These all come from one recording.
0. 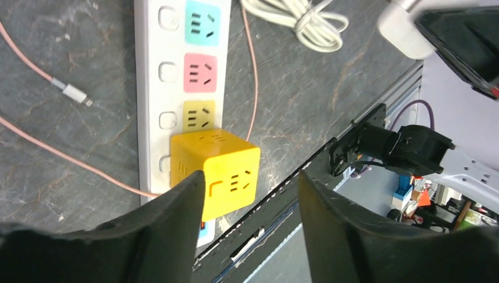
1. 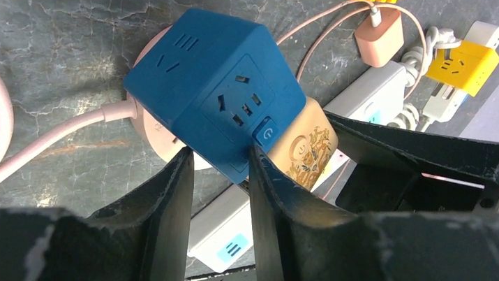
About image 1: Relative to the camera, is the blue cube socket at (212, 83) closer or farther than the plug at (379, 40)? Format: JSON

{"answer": "closer"}

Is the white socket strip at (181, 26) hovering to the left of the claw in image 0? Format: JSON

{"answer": true}

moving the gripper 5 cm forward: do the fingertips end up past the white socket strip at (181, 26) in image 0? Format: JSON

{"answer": false}

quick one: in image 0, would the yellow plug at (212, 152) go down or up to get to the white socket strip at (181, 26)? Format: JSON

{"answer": "up"}

